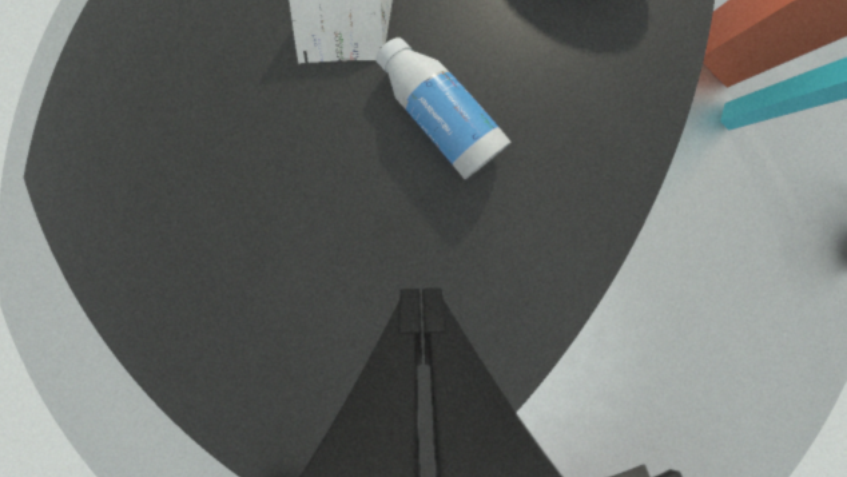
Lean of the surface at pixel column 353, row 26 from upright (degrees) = 46°
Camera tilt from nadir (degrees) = 6°
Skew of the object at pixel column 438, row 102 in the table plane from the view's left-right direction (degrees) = 51°
